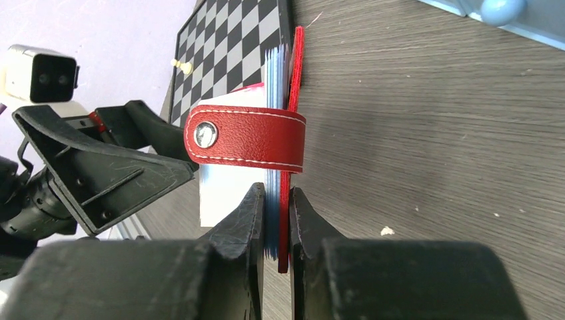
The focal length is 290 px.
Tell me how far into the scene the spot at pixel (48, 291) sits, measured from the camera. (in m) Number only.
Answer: 0.030
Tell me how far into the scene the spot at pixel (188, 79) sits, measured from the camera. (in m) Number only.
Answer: 0.506
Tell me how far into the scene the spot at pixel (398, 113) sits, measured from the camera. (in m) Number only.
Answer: 0.222
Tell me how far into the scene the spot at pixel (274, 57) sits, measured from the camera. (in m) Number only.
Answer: 0.123
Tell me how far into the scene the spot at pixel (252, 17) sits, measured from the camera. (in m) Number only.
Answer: 0.384
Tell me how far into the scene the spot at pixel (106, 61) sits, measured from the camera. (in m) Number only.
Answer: 0.614
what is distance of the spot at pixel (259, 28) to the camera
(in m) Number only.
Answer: 0.365
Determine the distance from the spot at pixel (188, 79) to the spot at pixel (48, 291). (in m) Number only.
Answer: 0.522
